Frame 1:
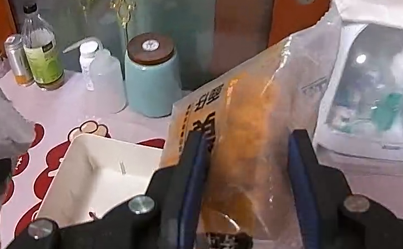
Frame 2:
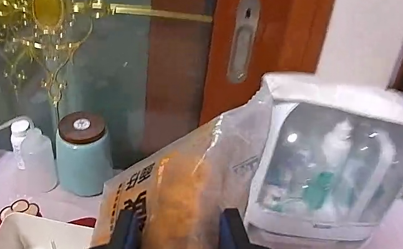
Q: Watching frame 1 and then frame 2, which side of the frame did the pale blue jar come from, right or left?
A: Right.
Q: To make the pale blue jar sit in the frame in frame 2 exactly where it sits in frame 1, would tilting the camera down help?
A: Yes.
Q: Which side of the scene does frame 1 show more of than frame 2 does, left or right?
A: Left.
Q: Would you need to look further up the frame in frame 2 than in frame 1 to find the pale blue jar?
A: No.
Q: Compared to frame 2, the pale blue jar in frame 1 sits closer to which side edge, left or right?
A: Right.
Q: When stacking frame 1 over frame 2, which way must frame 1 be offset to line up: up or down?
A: Down.
